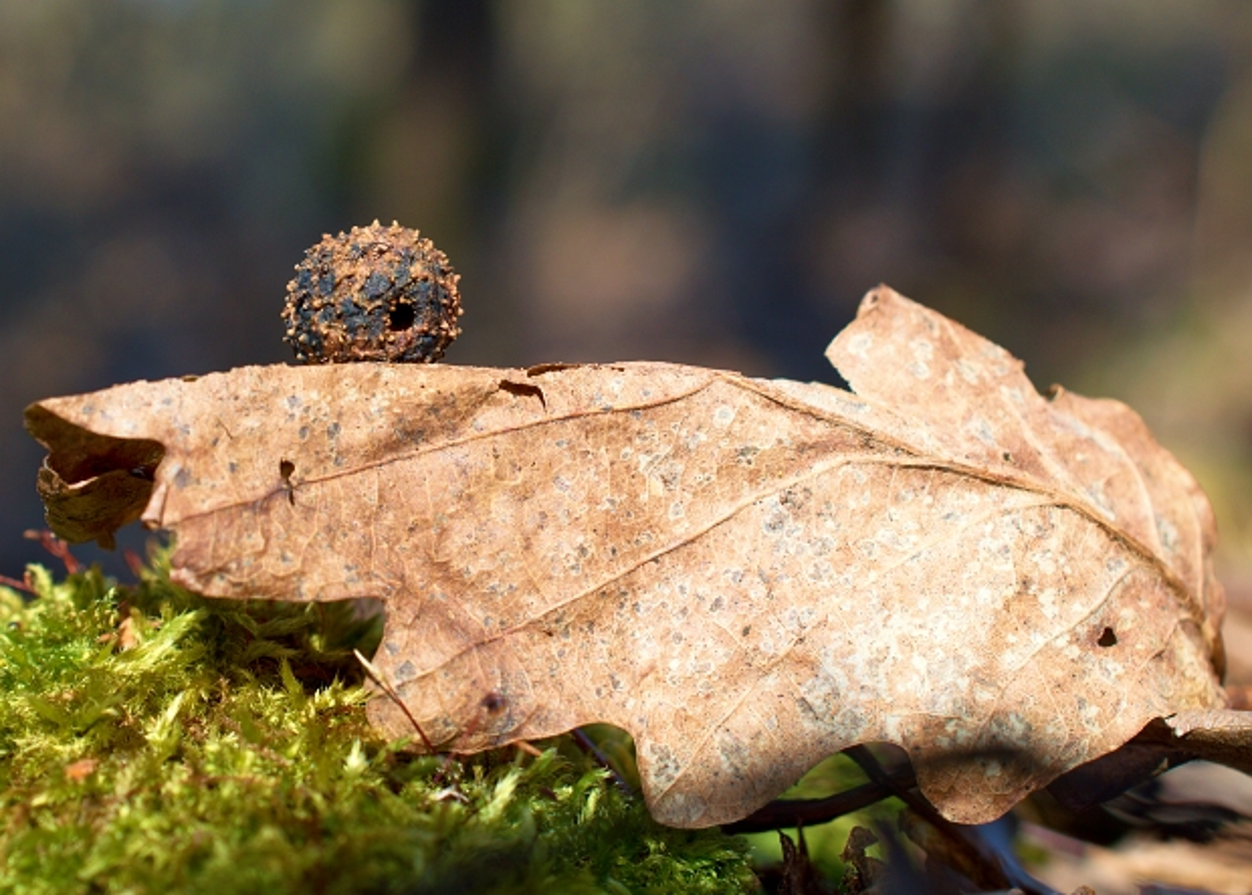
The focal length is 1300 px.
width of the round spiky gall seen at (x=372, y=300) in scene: 1.2cm
